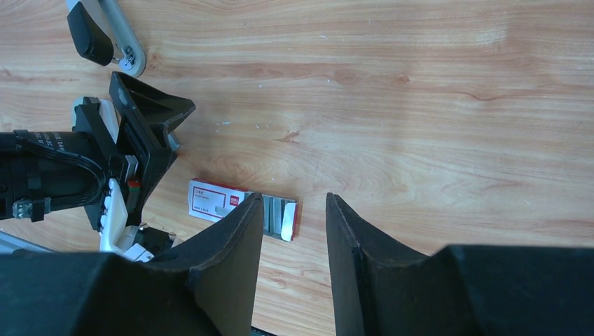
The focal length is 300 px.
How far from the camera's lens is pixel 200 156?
0.330 m

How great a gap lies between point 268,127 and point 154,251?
0.509 ft

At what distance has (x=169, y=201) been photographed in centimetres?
35.1

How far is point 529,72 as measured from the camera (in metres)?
0.213

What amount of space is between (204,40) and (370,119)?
0.640 ft

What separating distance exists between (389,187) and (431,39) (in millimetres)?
124

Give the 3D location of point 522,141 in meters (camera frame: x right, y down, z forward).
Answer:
(0.167, -0.018, 0.217)

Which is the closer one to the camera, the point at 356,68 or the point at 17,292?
the point at 17,292

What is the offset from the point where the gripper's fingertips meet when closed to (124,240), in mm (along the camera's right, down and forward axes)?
(-103, 30, 43)

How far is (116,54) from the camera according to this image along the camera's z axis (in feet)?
1.073

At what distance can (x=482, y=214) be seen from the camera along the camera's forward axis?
230mm

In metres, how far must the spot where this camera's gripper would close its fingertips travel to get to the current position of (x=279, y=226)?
0.145

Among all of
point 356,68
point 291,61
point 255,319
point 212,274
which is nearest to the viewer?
point 212,274

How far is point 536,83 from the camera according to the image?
0.212 meters

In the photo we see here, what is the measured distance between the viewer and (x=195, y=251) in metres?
0.079

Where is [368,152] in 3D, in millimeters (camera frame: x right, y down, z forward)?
(65, -12, 260)

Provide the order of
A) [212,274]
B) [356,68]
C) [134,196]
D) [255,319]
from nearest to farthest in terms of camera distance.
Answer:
1. [212,274]
2. [134,196]
3. [356,68]
4. [255,319]

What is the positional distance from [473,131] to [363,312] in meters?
0.214

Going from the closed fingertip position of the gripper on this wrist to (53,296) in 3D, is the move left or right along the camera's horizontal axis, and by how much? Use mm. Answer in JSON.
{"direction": "left", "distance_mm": 19}

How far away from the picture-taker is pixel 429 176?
24.3 centimetres

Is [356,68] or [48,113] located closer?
[356,68]

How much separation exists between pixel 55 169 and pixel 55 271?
8.21 inches

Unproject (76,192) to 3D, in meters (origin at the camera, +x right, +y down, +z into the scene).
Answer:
(-0.151, 0.018, 0.206)

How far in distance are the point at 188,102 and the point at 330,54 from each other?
5.66 inches

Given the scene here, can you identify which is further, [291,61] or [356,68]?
[291,61]

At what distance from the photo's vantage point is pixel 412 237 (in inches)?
9.87

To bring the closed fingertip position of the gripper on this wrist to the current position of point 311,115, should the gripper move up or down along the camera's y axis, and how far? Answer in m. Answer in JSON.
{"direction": "up", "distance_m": 0.065}
